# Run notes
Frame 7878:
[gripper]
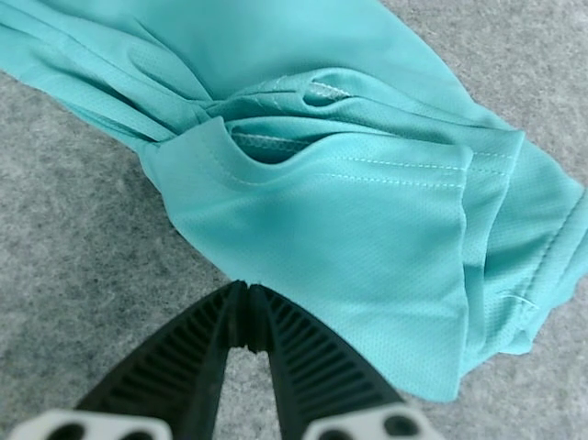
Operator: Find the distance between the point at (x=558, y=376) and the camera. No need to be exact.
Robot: About 7 in from the camera.
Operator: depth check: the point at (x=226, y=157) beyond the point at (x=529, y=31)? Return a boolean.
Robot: False
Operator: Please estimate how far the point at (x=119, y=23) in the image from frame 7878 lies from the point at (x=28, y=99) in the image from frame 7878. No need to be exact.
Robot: ~2 in
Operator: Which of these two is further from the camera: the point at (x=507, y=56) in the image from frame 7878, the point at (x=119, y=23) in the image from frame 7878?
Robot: The point at (x=507, y=56) in the image from frame 7878, by depth.
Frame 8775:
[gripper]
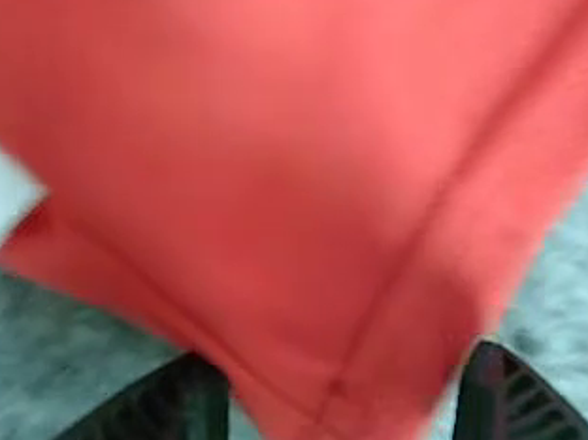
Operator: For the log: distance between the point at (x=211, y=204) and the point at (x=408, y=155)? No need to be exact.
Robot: Looks like 1 in.
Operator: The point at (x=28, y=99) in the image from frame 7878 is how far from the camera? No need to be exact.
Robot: I'd say 7 in.
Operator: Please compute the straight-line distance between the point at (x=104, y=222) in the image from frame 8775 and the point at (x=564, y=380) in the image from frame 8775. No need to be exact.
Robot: About 3 in.
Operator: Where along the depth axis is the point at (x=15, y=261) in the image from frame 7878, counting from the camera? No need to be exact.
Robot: I'd say 6 in.
